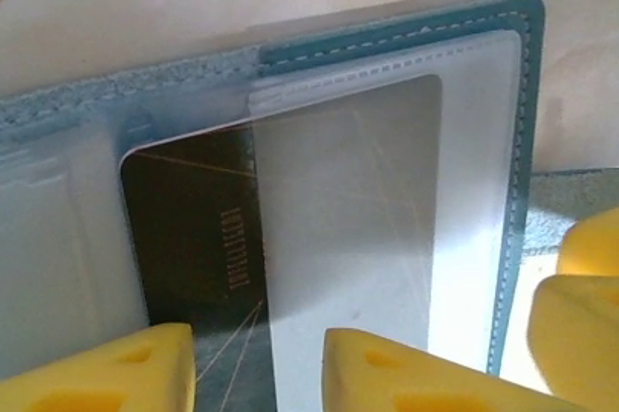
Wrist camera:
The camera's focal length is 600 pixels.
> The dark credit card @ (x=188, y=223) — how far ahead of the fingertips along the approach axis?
approx. 0.8 cm
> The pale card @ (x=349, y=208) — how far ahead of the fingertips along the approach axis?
approx. 2.1 cm
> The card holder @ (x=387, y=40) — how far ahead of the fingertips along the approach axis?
approx. 2.9 cm
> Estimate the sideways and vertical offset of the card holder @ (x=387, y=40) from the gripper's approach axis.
2.1 cm right and 4.2 cm up
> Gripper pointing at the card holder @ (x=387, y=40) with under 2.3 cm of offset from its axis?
no
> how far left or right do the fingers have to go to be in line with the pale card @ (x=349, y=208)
1.6 cm right
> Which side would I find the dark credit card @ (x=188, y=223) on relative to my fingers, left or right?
left
